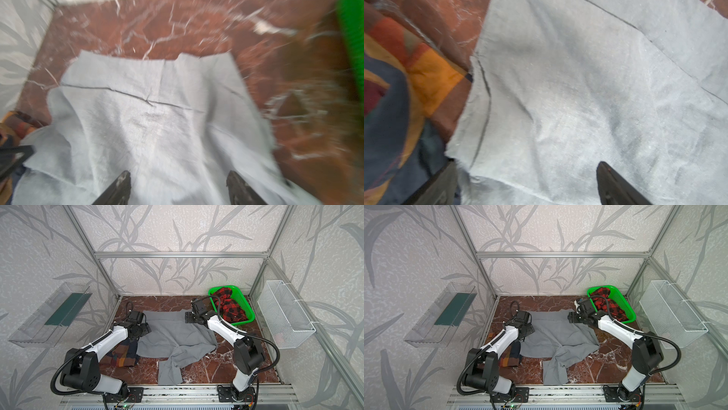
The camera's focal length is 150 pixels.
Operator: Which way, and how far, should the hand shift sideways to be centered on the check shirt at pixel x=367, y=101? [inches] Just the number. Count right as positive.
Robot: -4.6
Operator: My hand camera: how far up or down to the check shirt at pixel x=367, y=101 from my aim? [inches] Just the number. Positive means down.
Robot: -1.0
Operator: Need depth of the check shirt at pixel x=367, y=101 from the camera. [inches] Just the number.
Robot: 4.5
